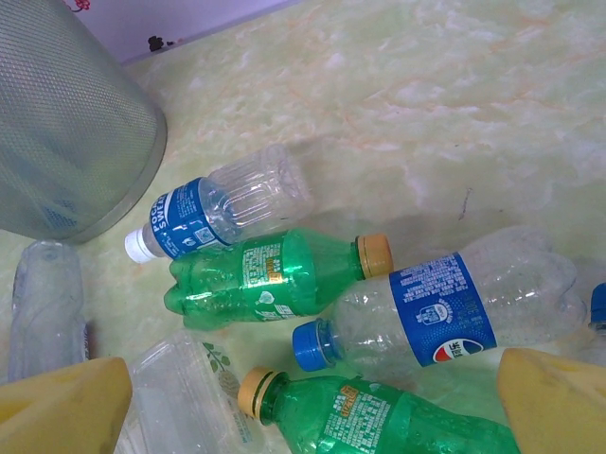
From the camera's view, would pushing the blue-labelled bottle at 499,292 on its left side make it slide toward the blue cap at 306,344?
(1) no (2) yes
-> (1)
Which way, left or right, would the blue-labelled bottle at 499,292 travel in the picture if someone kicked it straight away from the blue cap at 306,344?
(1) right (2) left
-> (1)
